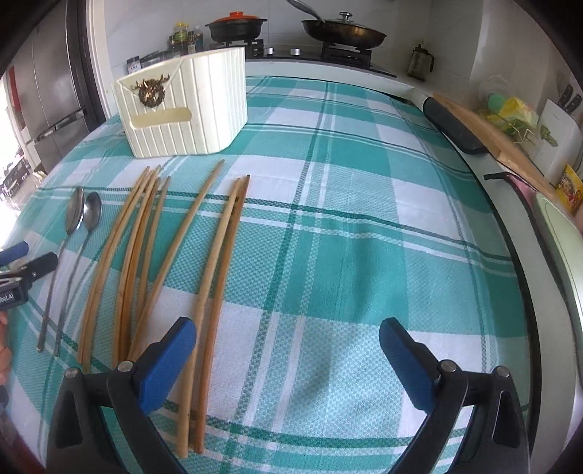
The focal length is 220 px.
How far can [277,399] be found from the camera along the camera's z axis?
107 millimetres

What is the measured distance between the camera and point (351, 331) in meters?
0.131

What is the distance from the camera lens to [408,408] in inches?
3.90

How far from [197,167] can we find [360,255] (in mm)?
196

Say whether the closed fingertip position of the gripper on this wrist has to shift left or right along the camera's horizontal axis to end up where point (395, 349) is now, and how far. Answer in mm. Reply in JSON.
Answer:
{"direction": "right", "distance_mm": 49}

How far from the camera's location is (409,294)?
14.5 cm

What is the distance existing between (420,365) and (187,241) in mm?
173

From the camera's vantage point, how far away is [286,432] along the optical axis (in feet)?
0.311

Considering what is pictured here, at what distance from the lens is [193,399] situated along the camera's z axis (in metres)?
0.102

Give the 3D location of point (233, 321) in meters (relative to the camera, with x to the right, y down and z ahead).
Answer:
(-0.034, 0.043, 0.133)

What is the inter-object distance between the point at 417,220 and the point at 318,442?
20.0cm

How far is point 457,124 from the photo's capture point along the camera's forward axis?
265 mm

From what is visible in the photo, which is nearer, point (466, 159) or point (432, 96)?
point (466, 159)

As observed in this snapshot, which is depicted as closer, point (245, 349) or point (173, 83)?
point (245, 349)

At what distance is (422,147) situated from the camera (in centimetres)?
28.7

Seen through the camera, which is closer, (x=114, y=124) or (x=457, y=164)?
(x=457, y=164)

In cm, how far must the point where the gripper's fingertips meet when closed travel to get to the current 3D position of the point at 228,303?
4.1

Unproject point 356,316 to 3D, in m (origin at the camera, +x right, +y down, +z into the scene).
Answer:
(0.045, 0.042, 0.136)

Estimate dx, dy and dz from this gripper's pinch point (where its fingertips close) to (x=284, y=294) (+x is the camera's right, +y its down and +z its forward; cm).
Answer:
(-0.3, -0.9, 1.6)

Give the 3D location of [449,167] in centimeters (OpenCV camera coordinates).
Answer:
(25.5, -13.3, 26.4)

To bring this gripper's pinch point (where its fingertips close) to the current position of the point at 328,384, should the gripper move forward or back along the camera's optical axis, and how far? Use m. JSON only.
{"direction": "back", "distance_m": 0.018}

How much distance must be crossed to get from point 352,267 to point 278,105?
1.130 ft

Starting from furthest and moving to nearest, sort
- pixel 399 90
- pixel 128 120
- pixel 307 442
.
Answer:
1. pixel 399 90
2. pixel 128 120
3. pixel 307 442

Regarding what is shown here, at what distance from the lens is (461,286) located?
0.486 feet

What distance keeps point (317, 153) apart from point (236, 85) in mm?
136

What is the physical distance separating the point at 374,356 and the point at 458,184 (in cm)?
27.5

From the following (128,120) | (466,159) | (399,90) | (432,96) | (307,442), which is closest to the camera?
(307,442)
